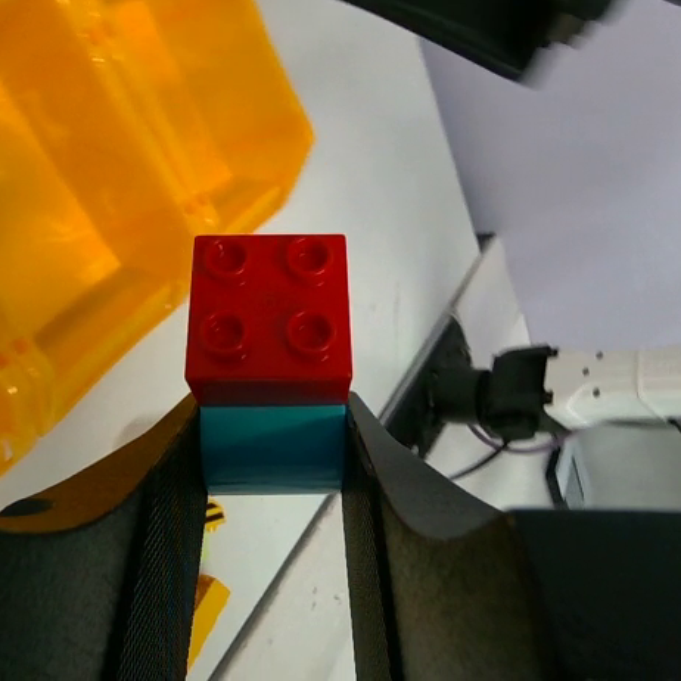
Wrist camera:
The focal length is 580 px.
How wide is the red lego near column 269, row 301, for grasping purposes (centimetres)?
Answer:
3 centimetres
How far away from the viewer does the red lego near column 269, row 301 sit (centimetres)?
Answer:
11 centimetres
